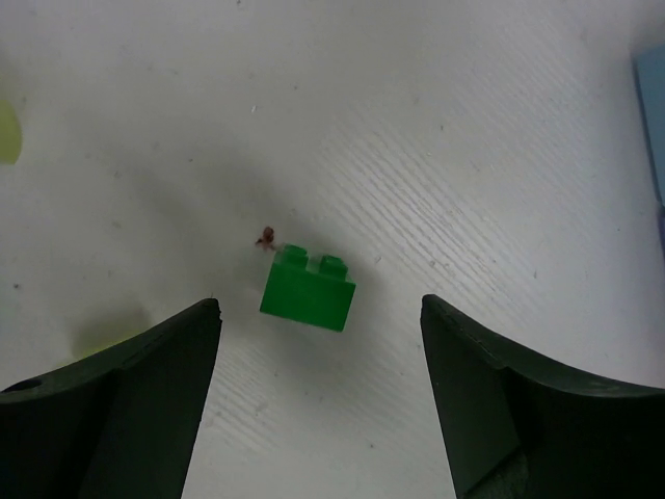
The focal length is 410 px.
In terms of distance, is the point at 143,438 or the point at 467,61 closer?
the point at 143,438

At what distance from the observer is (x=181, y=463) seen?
11.0cm

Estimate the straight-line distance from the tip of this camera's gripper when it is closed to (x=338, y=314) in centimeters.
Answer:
0.8

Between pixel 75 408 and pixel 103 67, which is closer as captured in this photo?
pixel 75 408

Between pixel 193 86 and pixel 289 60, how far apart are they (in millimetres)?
40

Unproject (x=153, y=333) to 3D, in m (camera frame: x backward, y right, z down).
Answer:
(-0.107, -0.047, 0.021)

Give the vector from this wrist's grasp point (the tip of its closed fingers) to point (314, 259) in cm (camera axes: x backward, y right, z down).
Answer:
(-2.9, -0.4, -1.6)

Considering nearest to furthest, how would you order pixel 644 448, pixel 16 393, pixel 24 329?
pixel 644 448, pixel 16 393, pixel 24 329

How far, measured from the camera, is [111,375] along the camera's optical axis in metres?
0.080

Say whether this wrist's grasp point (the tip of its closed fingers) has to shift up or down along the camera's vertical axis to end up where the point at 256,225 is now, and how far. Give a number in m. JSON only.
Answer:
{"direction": "up", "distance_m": 0.031}

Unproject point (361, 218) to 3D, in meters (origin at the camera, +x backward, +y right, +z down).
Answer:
(-0.178, 0.011, -0.015)

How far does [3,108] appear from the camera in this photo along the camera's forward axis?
157 millimetres

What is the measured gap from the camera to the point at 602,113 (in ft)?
0.598

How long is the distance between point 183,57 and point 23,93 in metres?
0.063

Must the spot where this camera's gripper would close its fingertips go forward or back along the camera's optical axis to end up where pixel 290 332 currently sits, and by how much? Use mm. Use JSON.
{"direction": "forward", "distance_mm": 33}

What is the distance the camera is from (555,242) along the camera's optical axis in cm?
18.9

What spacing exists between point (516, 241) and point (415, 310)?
0.184 feet

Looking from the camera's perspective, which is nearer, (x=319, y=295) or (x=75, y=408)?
(x=75, y=408)

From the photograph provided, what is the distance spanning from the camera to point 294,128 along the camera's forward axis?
0.170 m

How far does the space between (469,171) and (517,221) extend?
1.30 inches

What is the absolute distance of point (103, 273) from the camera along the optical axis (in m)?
0.171

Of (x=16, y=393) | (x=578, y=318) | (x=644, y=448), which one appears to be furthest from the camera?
(x=578, y=318)

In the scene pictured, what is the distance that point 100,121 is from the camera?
16.2 centimetres

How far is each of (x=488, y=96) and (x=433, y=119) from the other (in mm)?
26

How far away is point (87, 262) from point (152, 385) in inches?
3.98

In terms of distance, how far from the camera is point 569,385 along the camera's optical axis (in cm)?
6.8

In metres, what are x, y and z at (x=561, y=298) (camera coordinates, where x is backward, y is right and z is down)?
(-0.193, 0.107, 0.022)
